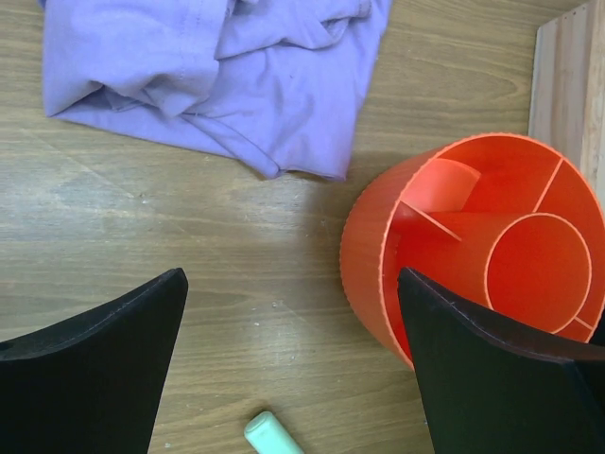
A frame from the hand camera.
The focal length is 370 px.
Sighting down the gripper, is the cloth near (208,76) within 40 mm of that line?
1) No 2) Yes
1) No
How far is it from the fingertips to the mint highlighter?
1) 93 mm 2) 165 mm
2) 165 mm
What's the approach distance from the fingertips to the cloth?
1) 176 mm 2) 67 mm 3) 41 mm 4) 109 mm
4) 109 mm
